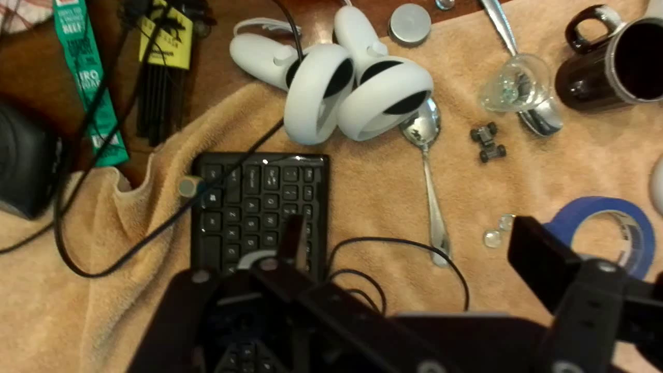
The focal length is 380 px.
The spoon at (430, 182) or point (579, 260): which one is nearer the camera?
point (579, 260)
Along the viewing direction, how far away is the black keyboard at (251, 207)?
37.8 cm
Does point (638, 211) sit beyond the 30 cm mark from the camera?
yes
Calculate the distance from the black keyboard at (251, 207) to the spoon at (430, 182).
18.9 cm
